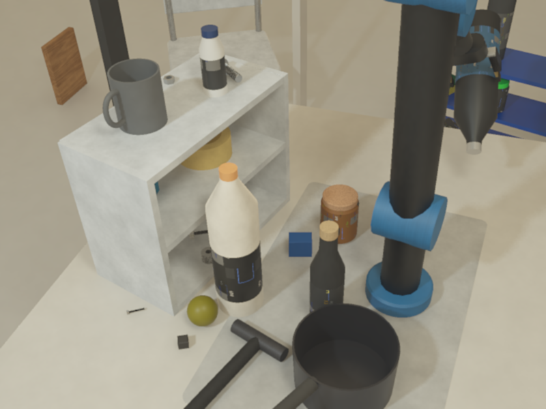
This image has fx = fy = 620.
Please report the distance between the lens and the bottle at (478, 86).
1.281 m
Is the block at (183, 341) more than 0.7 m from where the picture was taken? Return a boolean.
true
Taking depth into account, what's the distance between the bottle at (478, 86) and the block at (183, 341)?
0.776 m
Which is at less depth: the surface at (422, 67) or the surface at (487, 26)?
the surface at (422, 67)
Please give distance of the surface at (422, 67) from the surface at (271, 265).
0.575 m
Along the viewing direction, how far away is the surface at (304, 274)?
1.235 m
